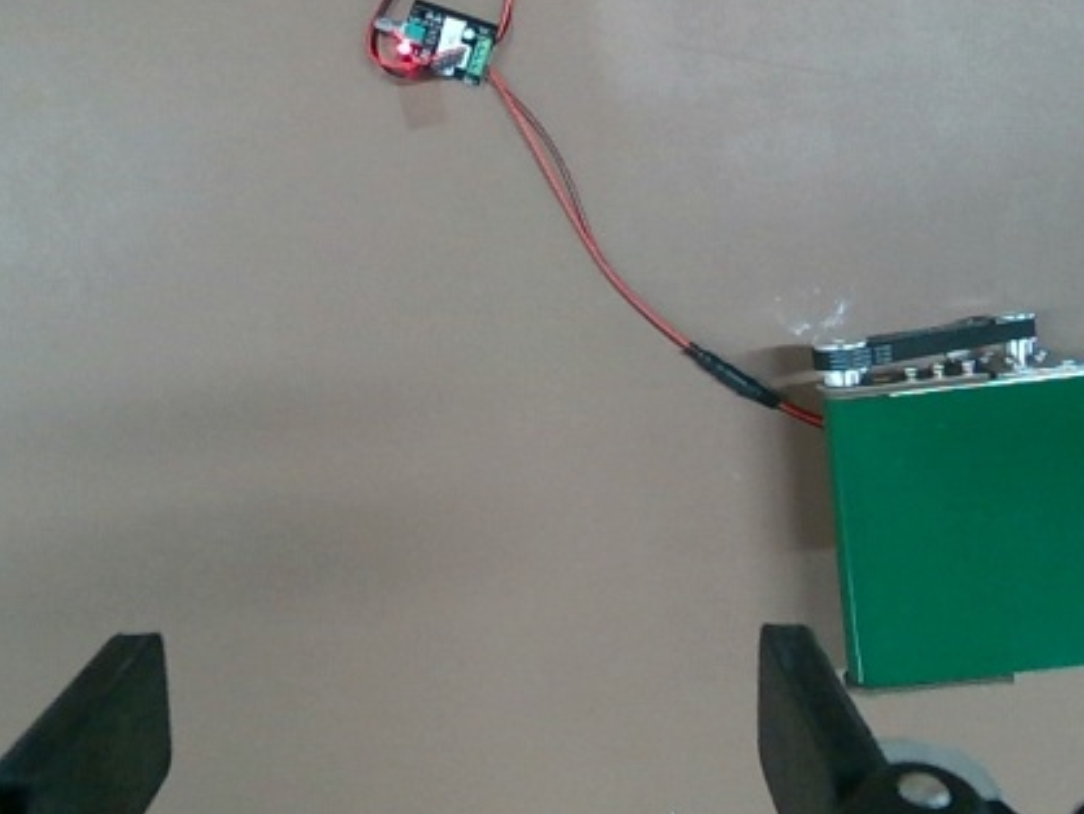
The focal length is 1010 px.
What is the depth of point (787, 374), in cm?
56.4
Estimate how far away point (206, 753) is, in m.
0.58
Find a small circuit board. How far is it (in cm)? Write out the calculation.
Position in the image: (447, 40)
Opposite edges: (400, 27), (489, 56)
Size in pixels = √((489 - 400)² + (56 - 27)²) = 94 px
Real size ≈ 5.1 cm
Depth = focal length · real size / size in pixels = 1010 · 5.1 / 94 = 54.8 cm
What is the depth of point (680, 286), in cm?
56.3
